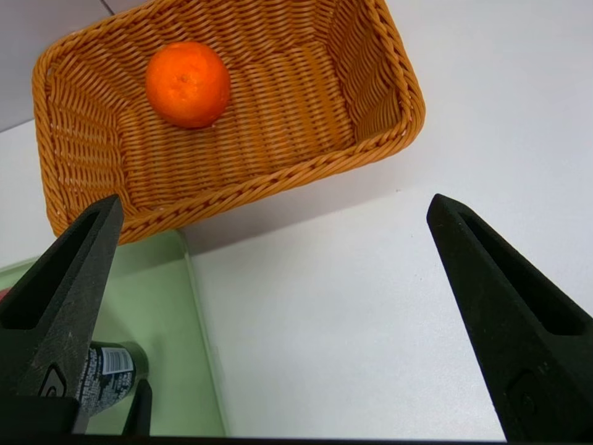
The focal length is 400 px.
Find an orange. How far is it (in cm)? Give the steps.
Position in the image: (188, 84)
Edges: (188, 41), (188, 129)
Size in the image = 129 - 41 = 88 px
Actual size ≈ 7.0 cm
Distance = focal length * actual size / size in the image = 400 * 7.0 / 88 = 31.8 cm
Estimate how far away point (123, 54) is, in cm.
36.7
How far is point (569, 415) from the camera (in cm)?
6.4
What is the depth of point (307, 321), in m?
0.345
